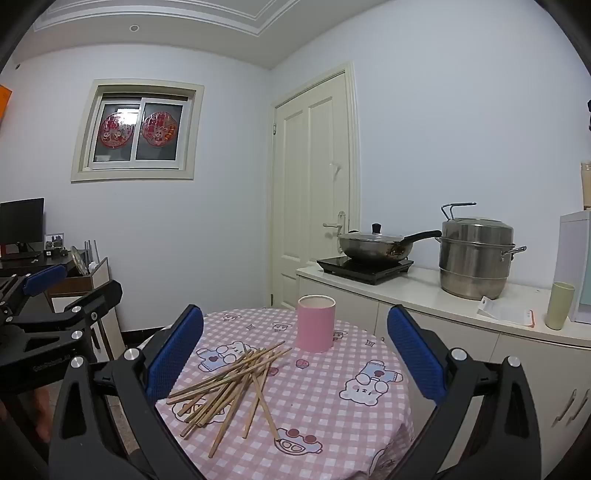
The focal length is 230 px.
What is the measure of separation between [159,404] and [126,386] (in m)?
0.325

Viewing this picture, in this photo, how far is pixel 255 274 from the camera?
2.023 meters

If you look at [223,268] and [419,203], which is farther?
[223,268]

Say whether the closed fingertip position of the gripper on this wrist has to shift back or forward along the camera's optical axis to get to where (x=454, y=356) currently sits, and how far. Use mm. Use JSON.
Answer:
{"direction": "back", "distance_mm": 66}

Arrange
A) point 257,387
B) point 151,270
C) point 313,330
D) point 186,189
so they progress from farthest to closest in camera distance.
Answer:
point 186,189 → point 151,270 → point 313,330 → point 257,387

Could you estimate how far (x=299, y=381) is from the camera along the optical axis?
34.8cm

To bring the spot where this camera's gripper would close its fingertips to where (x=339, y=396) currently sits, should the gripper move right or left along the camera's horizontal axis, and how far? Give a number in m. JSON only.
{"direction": "right", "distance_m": 0.072}

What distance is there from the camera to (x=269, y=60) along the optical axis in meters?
1.737

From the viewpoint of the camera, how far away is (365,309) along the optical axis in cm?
66.8

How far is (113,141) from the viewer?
1.250 meters

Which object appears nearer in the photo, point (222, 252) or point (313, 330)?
point (313, 330)

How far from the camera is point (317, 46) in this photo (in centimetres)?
137.7

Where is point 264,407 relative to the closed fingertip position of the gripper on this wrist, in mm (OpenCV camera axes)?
(-46, 214, 146)

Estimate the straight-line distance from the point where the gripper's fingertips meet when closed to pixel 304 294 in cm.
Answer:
79.3

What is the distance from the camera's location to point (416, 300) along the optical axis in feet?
1.825

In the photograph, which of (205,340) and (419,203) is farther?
(419,203)

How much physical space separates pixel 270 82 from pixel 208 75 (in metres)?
0.649

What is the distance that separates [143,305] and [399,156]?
1984 mm

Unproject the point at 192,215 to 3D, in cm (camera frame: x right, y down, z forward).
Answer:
(-78.8, -19.7, 164.8)

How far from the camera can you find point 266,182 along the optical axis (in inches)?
79.00

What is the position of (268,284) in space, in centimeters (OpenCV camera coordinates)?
(-23.7, 39.8, 207.1)

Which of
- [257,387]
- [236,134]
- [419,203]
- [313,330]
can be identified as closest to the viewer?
[257,387]

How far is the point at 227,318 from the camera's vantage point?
1.967 feet

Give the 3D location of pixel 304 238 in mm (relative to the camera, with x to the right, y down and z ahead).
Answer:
(77, -20, 1643)

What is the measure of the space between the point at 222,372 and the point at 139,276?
1.501m

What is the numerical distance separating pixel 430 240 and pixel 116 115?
7.589 ft

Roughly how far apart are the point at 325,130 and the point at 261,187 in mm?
801
